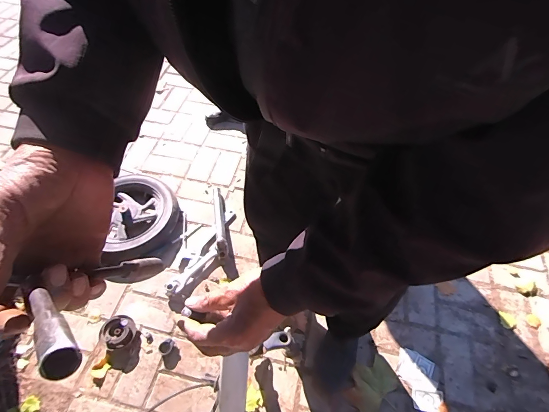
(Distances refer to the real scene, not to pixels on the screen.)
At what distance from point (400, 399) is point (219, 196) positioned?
913 millimetres

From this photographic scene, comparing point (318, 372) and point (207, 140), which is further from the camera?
point (207, 140)

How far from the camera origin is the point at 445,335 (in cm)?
104.4

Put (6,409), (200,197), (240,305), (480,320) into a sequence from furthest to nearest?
(200,197), (480,320), (6,409), (240,305)

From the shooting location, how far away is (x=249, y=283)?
1.140ft

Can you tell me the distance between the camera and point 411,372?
983mm

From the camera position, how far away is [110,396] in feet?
3.023

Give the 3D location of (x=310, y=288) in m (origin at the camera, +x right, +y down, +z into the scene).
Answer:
(0.033, 0.077, 0.305)

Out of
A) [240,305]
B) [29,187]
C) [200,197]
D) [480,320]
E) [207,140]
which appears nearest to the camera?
[29,187]

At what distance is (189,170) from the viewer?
4.599 ft

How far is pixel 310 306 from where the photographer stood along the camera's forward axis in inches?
12.27

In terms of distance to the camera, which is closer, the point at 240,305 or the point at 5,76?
the point at 240,305

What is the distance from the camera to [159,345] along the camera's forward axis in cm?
98.9

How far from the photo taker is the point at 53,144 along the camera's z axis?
233mm

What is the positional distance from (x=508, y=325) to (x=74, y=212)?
131.4 centimetres

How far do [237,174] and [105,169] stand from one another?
1.169 m

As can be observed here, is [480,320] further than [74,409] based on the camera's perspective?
Yes

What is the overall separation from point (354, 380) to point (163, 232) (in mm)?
791

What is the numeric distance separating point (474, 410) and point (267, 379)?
0.600 metres

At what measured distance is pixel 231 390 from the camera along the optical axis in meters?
0.585

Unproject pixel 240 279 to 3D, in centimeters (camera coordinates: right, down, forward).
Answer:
(-3.7, 8.0, 35.7)

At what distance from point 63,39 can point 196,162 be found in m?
1.218

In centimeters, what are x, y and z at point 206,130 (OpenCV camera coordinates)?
(-33.1, -36.5, 159.3)
